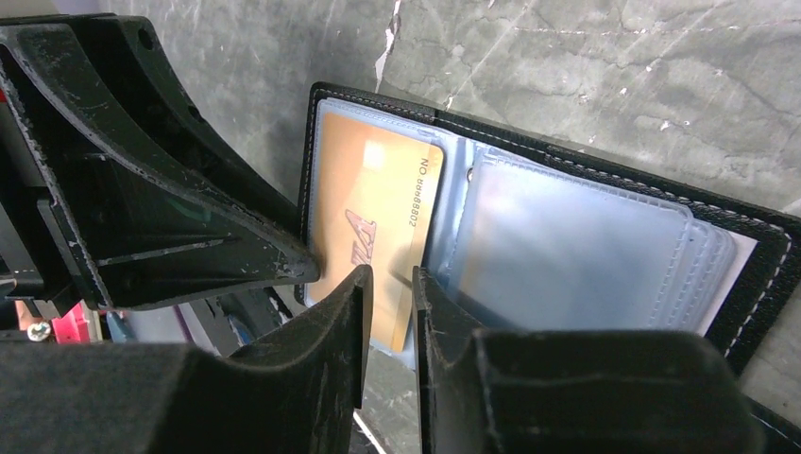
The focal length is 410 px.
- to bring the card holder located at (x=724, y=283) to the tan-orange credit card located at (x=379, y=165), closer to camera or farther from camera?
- Farther
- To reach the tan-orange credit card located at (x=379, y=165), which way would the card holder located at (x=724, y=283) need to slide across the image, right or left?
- Left
